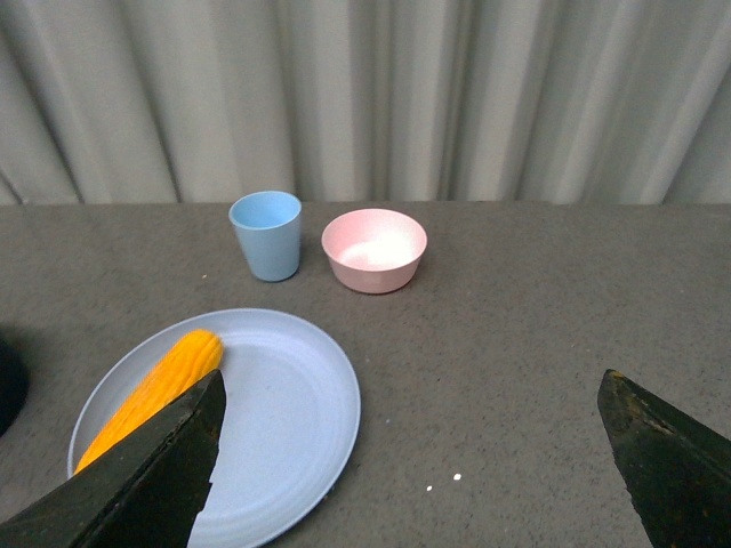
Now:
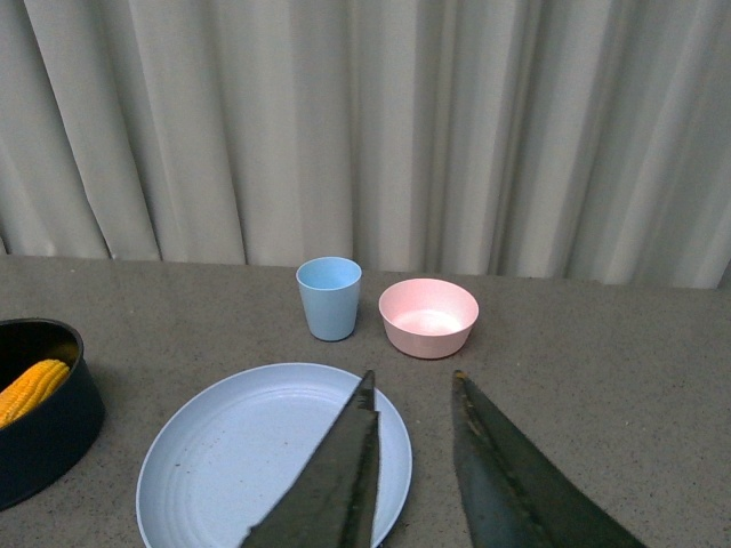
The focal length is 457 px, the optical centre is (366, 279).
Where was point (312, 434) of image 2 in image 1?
[257, 382]
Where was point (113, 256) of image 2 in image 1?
[24, 201]
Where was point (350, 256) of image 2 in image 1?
[291, 187]
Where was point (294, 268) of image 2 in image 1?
[229, 205]
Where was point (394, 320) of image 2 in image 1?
[339, 256]
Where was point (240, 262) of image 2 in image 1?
[171, 200]
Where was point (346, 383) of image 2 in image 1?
[290, 326]
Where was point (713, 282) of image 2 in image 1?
[658, 197]
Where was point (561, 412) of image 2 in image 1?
[510, 339]
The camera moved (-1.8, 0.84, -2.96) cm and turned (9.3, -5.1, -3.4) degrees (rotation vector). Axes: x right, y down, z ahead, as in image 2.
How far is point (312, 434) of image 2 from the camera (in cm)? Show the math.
Same point in image 1: (257, 382)
Lens distortion: small
Corrected for the turn = (257, 382) rotated by (-9.3, 5.1, 3.4) degrees = (287, 455)
Shift in x = 287 − 312 = -25 px
Pixels from centre = 287 − 366 = -79 px
Depth = (focal length × move right − pixels from centre × move ahead) / shift = (457 × (-1.8) − (-79) × (-2.96)) / (-25) = (-822.6 − 233.84) / (-25) = -1056.44 / (-25) = 42.3 cm
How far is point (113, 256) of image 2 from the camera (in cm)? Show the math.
Same point in image 1: (24, 201)
Lens distortion: small
Corrected for the turn = (24, 201) rotated by (-9.3, 5.1, 3.4) degrees = (91, 261)
Shift in x = 91 − 113 = -22 px
Pixels from centre = 91 − 366 = -275 px
Depth = (focal length × move right − pixels from centre × move ahead) / shift = (457 × (-1.8) − (-275) × (-2.96)) / (-22) = (-822.6 − 814) / (-22) = -1636.6 / (-22) = 74.4 cm
